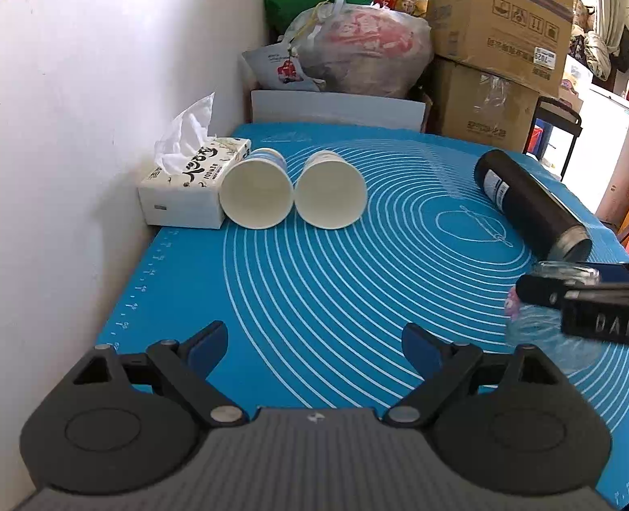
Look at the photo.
The spot at pixel (x=263, y=16) vs the spot at pixel (x=372, y=260): how much deeper into the scene is the first? Use meters.
0.315 meters

how far is the spot at pixel (x=494, y=315) from the spot at pixel (x=238, y=93) in real life
Use meters.
0.566 meters

Depth estimate for the spot at pixel (x=512, y=86), please. Use meters.
0.496 meters

